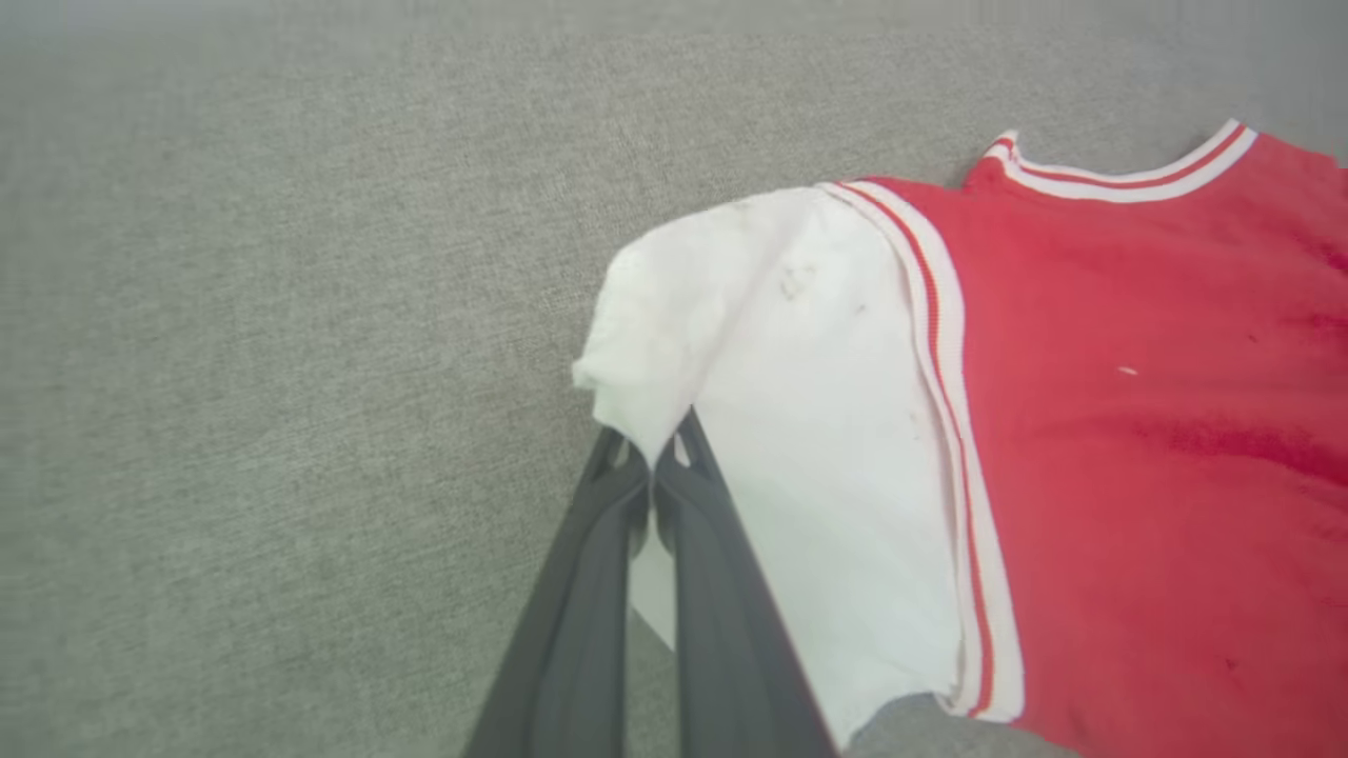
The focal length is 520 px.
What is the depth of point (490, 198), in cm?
16.8
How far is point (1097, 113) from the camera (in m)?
0.223
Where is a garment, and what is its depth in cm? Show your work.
Location: (1125, 308)
Edge pixels: (983, 160), (983, 717)
Span in the image = 717 - 160 = 557 px
True span ~ 17.9 cm
Distance = focal length * true span / span in the image = 520 * 17.9 / 557 = 16.7 cm
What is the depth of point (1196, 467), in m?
0.149
